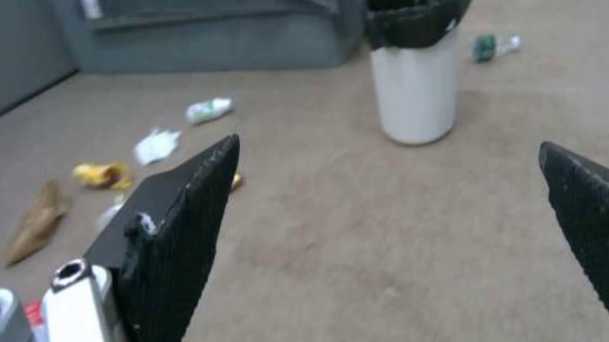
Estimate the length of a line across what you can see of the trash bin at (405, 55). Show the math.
Physical span ≈ 21.1 cm
Edge pixels: (372, 51), (459, 63)
Span in pixels = √((459 - 372)² + (63 - 51)²) = 88 px
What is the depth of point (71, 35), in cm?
175.1
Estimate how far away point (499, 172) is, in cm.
78.5
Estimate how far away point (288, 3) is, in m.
1.253
